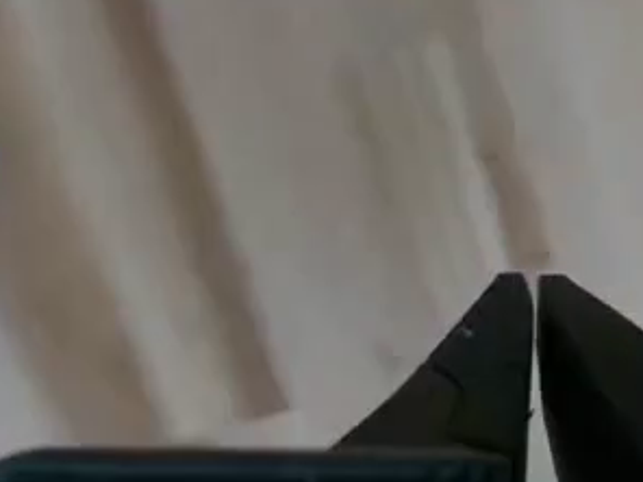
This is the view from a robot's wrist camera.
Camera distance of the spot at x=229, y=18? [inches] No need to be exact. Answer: About 9 inches.
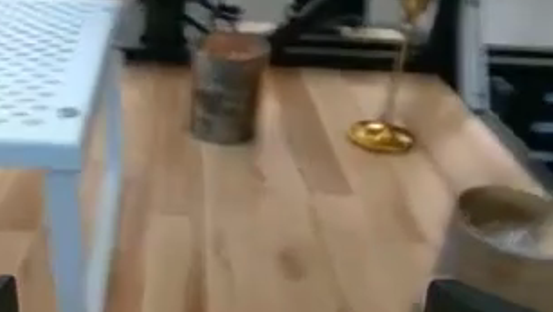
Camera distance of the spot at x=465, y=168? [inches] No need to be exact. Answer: About 25 inches.
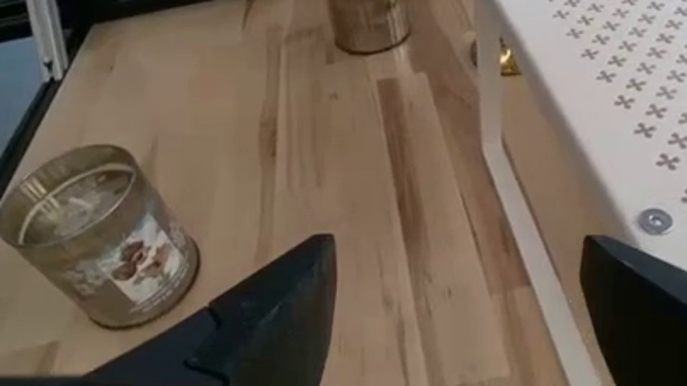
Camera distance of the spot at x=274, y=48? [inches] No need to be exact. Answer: About 22 inches.
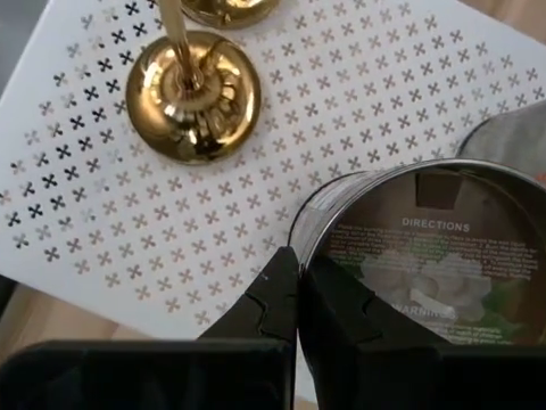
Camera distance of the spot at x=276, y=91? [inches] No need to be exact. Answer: About 8 inches.
